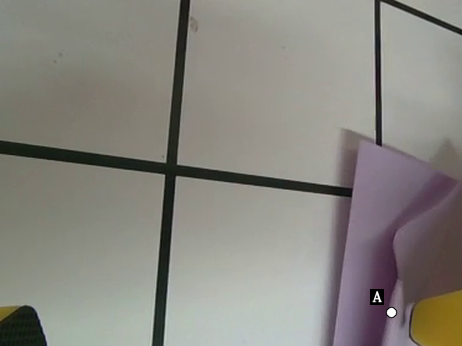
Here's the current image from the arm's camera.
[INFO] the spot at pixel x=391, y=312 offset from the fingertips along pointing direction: 8.9 cm
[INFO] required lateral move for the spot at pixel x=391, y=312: right
